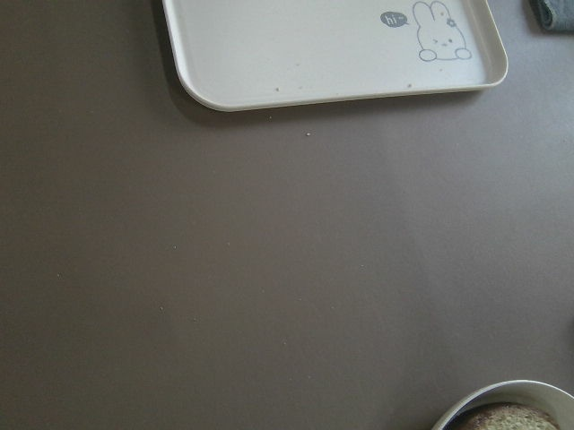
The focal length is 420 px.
Query: What distance is the point at (158,389) from the camera at?
A: 36.8 cm
B: 25.2 cm
C: 78.2 cm
D: 53.6 cm
Result: B
Query: Tell me whether the point at (51,34) is closer to the camera than the point at (442,270).
A: Yes
B: No
Result: A
Query: the depth at the point at (79,91)?
A: 5.7 cm
B: 9.7 cm
C: 16.6 cm
D: 28.2 cm
Result: D
Query: Let me know the depth of the point at (161,159).
A: 28.8 cm
B: 44.9 cm
Result: A
Query: Estimate, in the real 3D scene, the distance from the point at (258,262) to the point at (429,109).
A: 40.8 cm
B: 20.7 cm
C: 158.0 cm
D: 80.3 cm
Result: B
Query: What is the Euclidean distance between the point at (79,91) and the point at (442,270)?
A: 15.0 cm
B: 29.8 cm
Result: B
Query: What's the depth of the point at (429,109) in this frame?
A: 36.8 cm
B: 8.3 cm
C: 17.5 cm
Result: A
Query: In this picture, how far from the camera is the point at (258,262)?
A: 29.0 cm
B: 18.2 cm
Result: A
